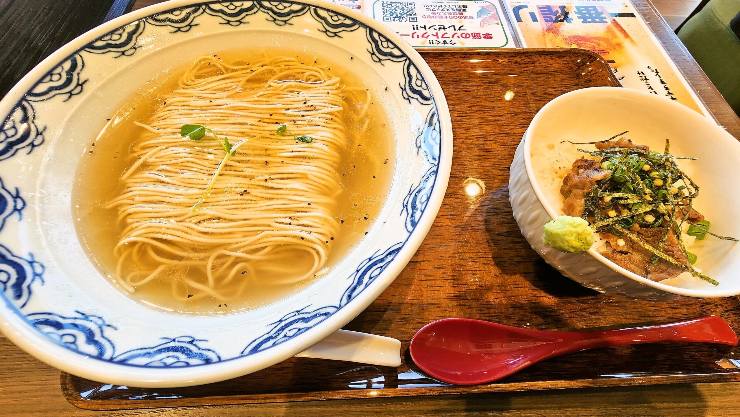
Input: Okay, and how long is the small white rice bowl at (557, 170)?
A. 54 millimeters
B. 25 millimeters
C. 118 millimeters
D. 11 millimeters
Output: C
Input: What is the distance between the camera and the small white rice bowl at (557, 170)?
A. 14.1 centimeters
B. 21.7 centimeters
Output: B
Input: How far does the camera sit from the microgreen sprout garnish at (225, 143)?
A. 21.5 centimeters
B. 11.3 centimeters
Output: A
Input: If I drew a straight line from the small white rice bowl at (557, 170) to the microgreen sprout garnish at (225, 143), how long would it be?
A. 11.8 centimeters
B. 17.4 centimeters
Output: B
